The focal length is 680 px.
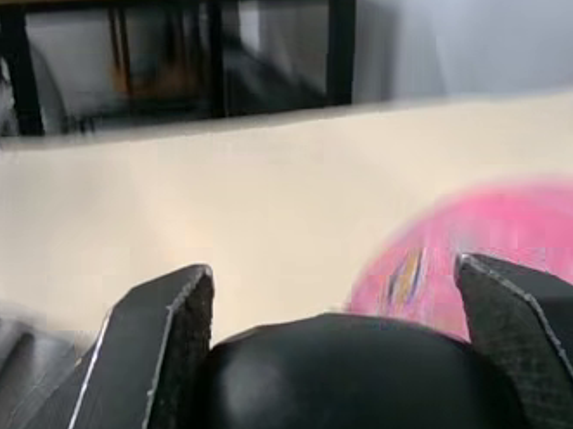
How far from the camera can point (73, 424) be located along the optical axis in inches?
2.39

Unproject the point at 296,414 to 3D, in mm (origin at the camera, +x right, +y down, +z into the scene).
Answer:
(1, 21, 69)

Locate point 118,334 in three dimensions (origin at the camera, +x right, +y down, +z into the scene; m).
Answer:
(-0.018, 0.013, 0.072)

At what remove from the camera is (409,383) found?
0.238 feet

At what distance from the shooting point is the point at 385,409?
0.070 meters

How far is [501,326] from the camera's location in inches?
3.23

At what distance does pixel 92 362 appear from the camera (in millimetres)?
68

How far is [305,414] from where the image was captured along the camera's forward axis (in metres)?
0.069

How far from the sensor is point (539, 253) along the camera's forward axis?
24.0cm

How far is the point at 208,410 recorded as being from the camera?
7.4 cm

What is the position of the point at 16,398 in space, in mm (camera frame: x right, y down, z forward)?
(-108, 73, 261)

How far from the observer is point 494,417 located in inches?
2.82
